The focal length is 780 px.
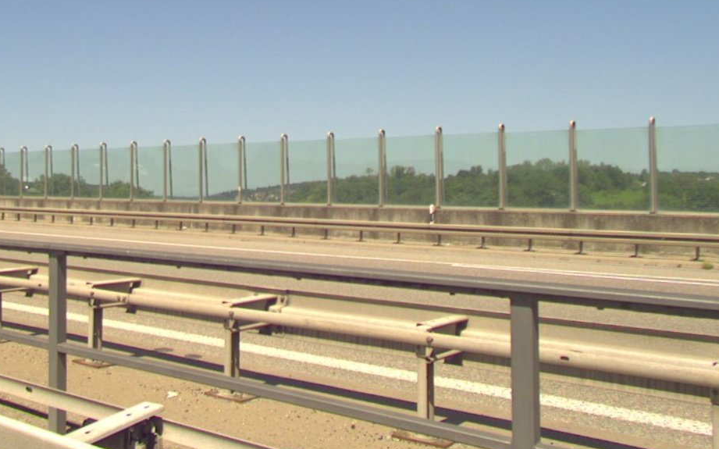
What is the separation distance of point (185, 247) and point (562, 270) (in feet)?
34.6

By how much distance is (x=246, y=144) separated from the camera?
29.4 meters

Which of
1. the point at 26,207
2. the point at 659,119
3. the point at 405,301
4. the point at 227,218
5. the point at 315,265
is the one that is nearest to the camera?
the point at 405,301

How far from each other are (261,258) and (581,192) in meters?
9.31

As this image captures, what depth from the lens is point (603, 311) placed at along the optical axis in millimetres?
11581

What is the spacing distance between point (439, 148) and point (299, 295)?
14.4 meters

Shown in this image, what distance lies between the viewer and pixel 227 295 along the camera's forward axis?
11362 millimetres

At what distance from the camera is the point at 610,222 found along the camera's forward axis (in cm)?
2285

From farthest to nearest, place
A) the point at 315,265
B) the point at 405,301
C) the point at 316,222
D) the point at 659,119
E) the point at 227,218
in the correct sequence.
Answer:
the point at 227,218
the point at 316,222
the point at 659,119
the point at 315,265
the point at 405,301

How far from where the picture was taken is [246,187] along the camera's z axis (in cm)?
2930

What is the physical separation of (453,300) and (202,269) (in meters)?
5.94

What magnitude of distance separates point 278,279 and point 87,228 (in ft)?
70.6

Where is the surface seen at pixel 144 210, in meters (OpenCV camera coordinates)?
(-9.01, -0.53, 31.80)

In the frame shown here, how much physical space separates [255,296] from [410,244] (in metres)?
14.6

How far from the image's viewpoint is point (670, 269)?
20383mm

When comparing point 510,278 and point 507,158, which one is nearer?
point 510,278

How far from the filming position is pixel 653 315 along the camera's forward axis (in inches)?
442

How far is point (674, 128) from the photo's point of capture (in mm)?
22225

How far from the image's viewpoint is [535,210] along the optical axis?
78.5ft

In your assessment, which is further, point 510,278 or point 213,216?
point 213,216

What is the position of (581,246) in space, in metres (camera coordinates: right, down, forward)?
(5.95, 0.54, 23.23)

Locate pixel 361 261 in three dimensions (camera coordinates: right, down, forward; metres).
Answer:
(-0.01, 0.89, 19.65)
